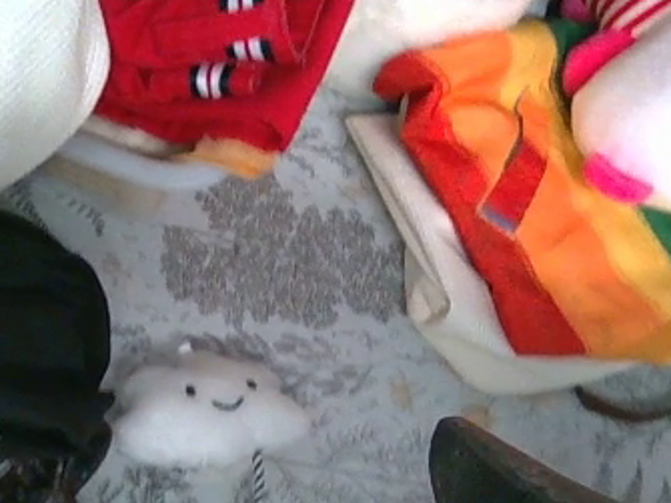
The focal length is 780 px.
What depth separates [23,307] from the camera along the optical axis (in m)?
0.32

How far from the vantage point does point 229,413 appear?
13.65 inches

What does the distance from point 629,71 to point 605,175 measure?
0.200 feet

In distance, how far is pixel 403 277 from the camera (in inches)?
18.07

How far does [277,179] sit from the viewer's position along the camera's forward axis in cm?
46.8

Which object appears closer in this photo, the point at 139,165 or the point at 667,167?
the point at 139,165

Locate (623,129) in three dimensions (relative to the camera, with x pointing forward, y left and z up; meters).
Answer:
(0.462, -0.156, 0.065)

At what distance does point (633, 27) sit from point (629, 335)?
18.6 cm

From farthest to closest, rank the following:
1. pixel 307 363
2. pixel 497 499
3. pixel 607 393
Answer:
pixel 607 393 > pixel 307 363 > pixel 497 499

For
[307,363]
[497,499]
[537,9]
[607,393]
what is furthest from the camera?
[537,9]

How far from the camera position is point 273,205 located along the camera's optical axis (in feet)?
1.51

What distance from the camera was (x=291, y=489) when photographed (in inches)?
15.05

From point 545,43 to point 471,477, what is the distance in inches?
16.46

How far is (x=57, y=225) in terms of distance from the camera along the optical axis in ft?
1.34

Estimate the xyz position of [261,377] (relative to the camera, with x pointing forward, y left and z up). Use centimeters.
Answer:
(37.2, 3.6, -6.1)

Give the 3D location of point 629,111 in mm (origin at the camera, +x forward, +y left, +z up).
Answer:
(462, -159, 75)

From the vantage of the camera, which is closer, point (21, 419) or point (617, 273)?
point (21, 419)

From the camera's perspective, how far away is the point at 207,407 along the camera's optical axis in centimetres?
34.5

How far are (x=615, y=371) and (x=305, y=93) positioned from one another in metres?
0.25

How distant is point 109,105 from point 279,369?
161mm

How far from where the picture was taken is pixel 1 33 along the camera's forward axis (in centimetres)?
26.2

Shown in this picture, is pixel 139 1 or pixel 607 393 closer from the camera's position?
pixel 139 1

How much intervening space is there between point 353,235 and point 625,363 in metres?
0.17
